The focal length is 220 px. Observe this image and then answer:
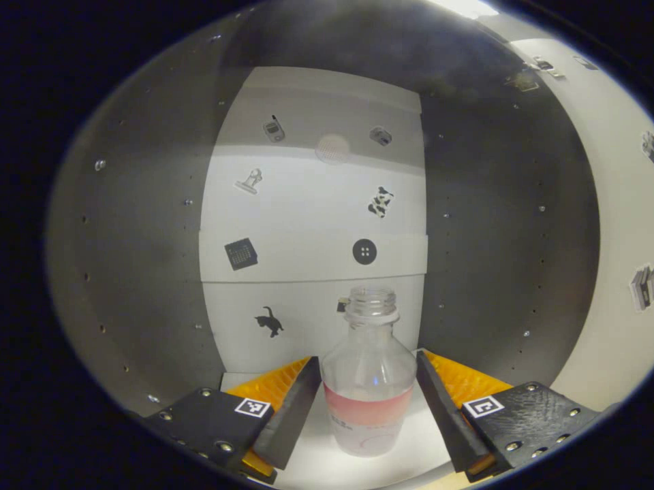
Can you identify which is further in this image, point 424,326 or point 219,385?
point 424,326

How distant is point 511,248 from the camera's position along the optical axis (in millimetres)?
192

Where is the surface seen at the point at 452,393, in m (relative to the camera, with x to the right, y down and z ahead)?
(0.059, 0.088, 0.072)

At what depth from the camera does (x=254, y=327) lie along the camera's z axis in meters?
0.290

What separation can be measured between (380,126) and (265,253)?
31.9 centimetres

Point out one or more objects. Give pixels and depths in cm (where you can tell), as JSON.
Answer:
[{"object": "clear bottle", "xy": [368, 401]}, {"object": "white back panel", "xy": [314, 204], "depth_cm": 31.2}, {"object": "white cabinet floor", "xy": [314, 463]}, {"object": "cabinet door", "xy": [627, 225]}]

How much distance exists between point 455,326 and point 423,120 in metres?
0.454

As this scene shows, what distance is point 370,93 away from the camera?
336 mm

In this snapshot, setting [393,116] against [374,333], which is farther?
[393,116]

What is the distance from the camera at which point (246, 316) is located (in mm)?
288

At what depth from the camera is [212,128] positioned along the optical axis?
0.242 meters

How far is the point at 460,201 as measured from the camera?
0.278 m

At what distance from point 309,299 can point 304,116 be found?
1.101ft

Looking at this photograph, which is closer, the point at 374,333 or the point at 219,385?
the point at 374,333

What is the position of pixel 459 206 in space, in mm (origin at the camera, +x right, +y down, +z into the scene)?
(198, -69, 281)

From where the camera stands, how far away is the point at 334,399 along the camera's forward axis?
10.4 centimetres

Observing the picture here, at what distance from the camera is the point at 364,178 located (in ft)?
1.084

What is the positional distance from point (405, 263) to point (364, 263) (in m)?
0.074
